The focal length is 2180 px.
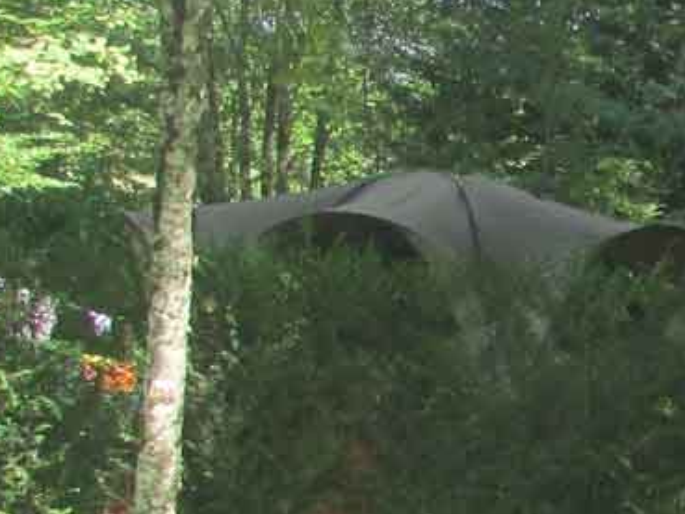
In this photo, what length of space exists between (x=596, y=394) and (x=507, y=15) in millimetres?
12423

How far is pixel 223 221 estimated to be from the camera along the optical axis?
48.8 feet

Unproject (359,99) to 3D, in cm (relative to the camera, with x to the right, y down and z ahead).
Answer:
(20, -172, 2413)

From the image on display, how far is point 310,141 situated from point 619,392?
88.1 ft

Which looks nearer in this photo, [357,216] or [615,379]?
[615,379]

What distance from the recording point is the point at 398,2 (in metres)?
21.8

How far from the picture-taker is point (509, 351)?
28.8 feet

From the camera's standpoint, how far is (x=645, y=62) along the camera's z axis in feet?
68.3

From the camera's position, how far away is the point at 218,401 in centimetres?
873

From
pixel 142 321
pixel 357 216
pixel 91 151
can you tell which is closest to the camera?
pixel 142 321

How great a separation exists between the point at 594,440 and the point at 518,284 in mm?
743

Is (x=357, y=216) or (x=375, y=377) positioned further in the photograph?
(x=357, y=216)

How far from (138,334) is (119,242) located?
21.8 inches

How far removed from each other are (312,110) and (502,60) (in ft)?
26.1

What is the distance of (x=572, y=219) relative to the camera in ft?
46.1

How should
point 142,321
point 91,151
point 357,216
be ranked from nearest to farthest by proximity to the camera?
point 142,321, point 357,216, point 91,151

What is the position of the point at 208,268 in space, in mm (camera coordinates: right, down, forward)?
(-503, 41, 8879)

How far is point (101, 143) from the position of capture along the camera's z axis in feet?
103

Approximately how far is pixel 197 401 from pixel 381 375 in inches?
27.7

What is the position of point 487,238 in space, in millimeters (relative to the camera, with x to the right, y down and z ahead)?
(895, -114, 13603)

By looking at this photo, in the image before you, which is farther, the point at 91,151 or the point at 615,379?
the point at 91,151

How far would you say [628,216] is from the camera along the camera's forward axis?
66.4 ft

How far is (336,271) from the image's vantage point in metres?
8.92
